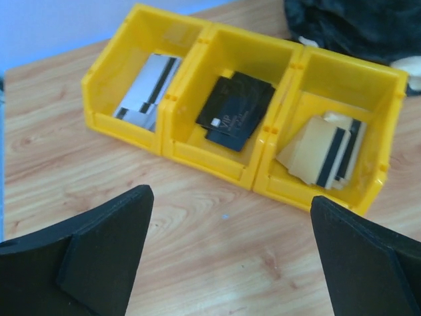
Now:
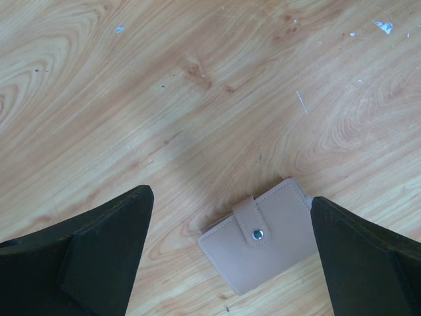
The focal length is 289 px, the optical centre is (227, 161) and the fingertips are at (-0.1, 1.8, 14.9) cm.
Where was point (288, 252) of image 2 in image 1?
out of view
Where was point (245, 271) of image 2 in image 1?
out of view
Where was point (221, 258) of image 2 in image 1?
out of view
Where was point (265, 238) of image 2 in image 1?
out of view
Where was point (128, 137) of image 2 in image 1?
[201, 298]
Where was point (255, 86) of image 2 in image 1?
[315, 289]
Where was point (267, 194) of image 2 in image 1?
out of view
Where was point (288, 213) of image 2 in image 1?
out of view
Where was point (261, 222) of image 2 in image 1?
out of view
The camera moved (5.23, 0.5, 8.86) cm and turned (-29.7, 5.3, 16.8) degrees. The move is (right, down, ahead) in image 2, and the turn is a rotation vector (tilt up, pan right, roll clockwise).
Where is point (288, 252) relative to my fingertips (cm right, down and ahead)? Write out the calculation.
Match in image 1: out of view, so can't triangulate
Depth ≈ 26.4 cm
Right of the camera = (x - centre x) · depth / focal length = (288 - 227) · 26.4 / 289 = 5.6 cm
Down from the camera = (y - centre y) · depth / focal length = (252 - 161) · 26.4 / 289 = 8.3 cm
From the fingertips = (right, down, depth) - fingertips = (5.6, 8.3, 26.4) - (-0.1, 1.8, 14.9) = (5.7, 6.5, 11.5) cm
Between the fingers? no
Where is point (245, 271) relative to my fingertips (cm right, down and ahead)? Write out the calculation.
Match in image 1: out of view, so can't triangulate
Depth ≈ 26.6 cm
Right of the camera = (x - centre x) · depth / focal length = (245 - 227) · 26.6 / 289 = 1.7 cm
Down from the camera = (y - centre y) · depth / focal length = (271 - 161) · 26.6 / 289 = 10.1 cm
From the fingertips = (right, down, depth) - fingertips = (1.7, 10.1, 26.6) - (-0.1, 1.8, 14.9) = (1.8, 8.3, 11.7) cm
Between the fingers? no
